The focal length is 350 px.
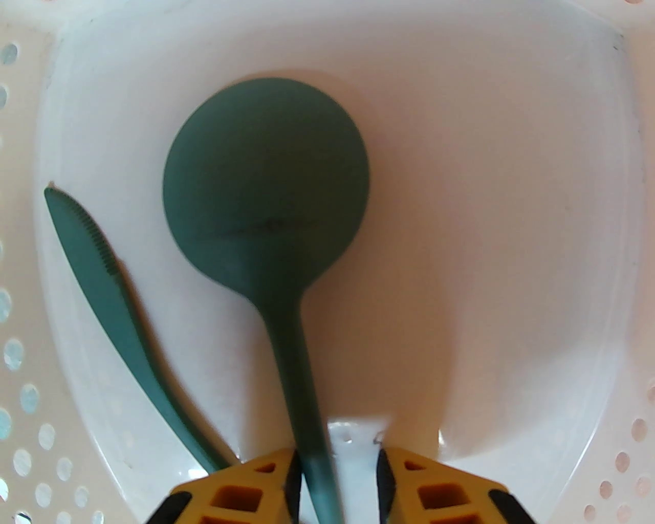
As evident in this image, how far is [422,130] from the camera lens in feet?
0.219

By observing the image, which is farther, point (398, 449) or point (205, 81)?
point (398, 449)

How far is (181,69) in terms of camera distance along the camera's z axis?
6.2cm

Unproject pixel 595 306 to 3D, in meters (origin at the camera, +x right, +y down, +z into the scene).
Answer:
(0.077, 0.007, 0.077)

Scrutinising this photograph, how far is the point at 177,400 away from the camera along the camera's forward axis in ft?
0.282

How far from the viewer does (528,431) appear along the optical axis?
3.49 inches

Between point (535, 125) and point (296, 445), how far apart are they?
4.03 inches

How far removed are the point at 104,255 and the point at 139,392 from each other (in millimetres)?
41

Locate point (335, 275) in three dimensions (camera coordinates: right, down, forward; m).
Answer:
(0.001, -0.001, 0.076)

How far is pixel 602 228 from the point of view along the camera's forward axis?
0.233 feet

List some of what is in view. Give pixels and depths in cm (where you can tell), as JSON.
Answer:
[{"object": "spoon", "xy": [266, 205], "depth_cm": 6.2}, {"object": "white basket", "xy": [20, 358]}]

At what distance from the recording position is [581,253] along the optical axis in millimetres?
73

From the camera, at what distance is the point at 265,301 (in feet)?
0.227

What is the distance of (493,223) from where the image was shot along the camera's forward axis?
72mm

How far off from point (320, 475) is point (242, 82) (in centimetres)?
10.2

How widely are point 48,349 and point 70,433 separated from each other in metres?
0.030
